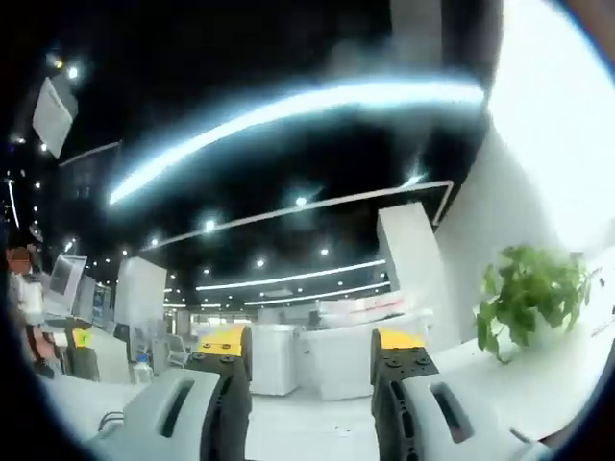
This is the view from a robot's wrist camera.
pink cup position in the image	not in the image
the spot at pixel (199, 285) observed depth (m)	4.97
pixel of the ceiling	(240, 230)
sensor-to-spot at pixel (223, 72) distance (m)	1.31
